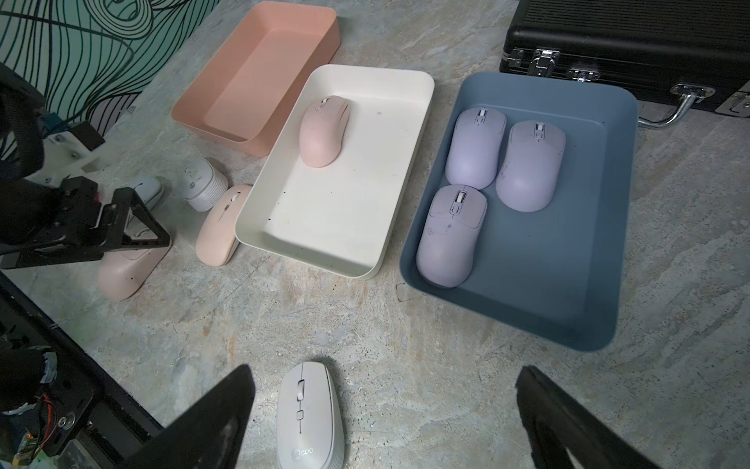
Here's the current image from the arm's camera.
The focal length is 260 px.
* **the black case @ column 629, row 40 vert. offset from the gripper's centerline, wrist cam:** 13.5 cm up
* **the white mouse @ column 309, row 414 position wrt fingertips:** 6.7 cm left; 16.0 cm down; 8.4 cm forward
* **the black case @ column 629, row 40 left/right from fingers:** 26.8 cm right
* **wrist-cam gripper alignment to the rose-pink mouse @ column 322, row 132:** 8.1 cm left; 4.2 cm up
* **claw tip to the blue tray @ column 548, row 264 distance:** 25.4 cm
* **TCP to the black case @ column 629, row 40 along tool axis:** 28.2 cm
* **finger-to-white tray @ column 345, row 203 gap:** 27.2 cm
* **the rose-pink mouse @ column 322, row 132 forward separation from fingertips along the approach axis:** 31.3 cm
